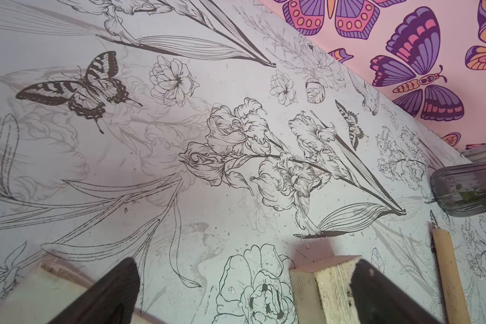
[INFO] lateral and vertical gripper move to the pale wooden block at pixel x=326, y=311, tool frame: Right 74 mm, then down 130 mm
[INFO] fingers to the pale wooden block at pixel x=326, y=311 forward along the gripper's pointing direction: 54 mm
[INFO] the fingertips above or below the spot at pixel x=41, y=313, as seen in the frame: Above
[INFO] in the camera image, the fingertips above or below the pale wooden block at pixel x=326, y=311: Above
